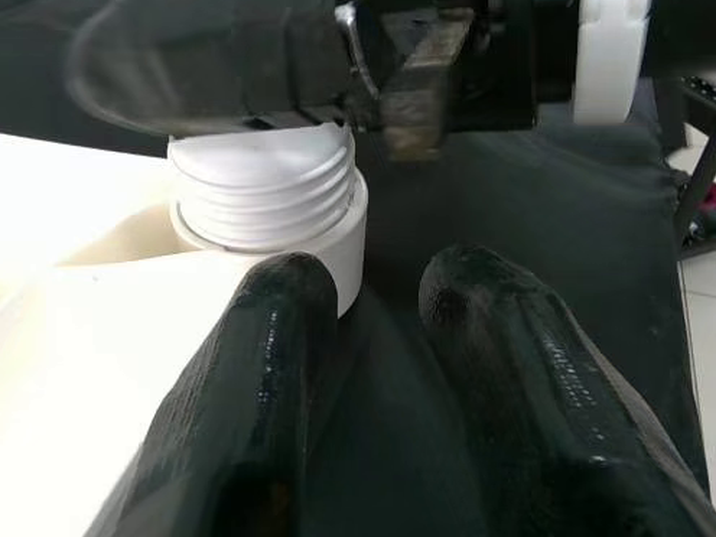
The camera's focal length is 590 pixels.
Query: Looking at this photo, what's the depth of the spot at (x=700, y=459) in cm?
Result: 17.0
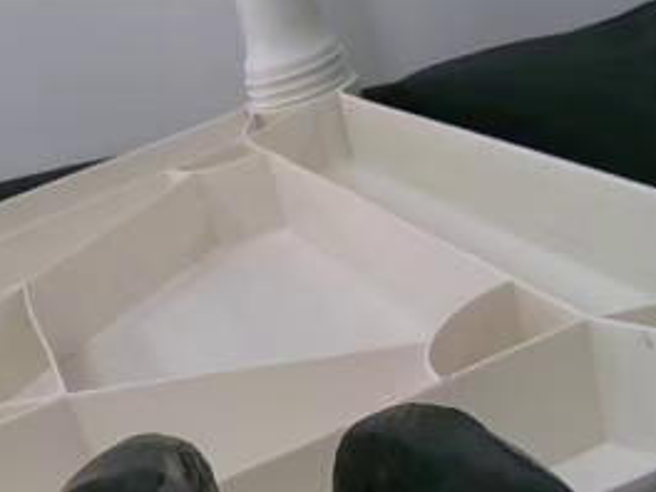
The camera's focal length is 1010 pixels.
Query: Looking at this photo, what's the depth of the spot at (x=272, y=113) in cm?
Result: 48.7
